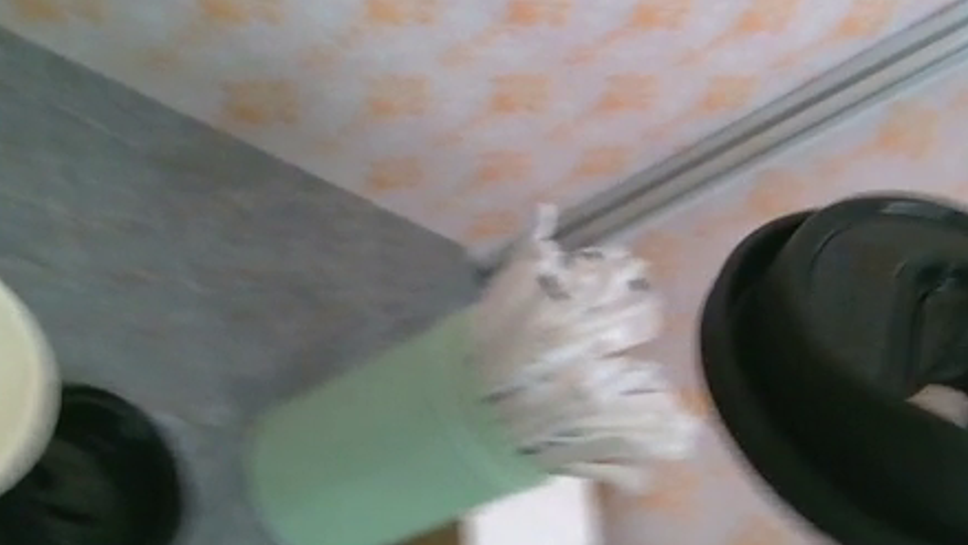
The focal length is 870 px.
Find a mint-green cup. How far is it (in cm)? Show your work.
Location: (375, 457)
Endpoints: (344, 374), (422, 532)
Apparent span = sqrt((422 - 344)**2 + (532 - 374)**2) = 176 px
Real span ~ 9.9 cm
Depth = focal length * real span / apparent span = 870 * 9.9 / 176 = 48.9 cm
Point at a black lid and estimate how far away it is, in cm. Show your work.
Location: (91, 515)
Endpoints: (40, 461), (168, 543)
Apparent span = sqrt((168 - 40)**2 + (543 - 461)**2) = 152 px
Real span ~ 6.4 cm
Depth = focal length * real span / apparent span = 870 * 6.4 / 152 = 36.6 cm
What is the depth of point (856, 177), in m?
0.757
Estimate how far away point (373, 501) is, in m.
0.468
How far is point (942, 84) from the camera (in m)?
0.734
